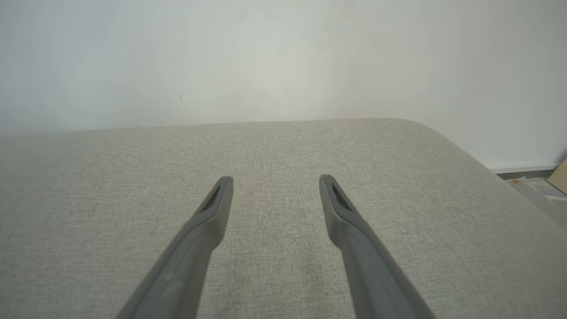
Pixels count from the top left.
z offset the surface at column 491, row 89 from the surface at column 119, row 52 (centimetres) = 12.1
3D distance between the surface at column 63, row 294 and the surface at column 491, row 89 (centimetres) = 85.1
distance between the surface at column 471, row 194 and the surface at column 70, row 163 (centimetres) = 47.8
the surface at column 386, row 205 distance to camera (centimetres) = 21.9
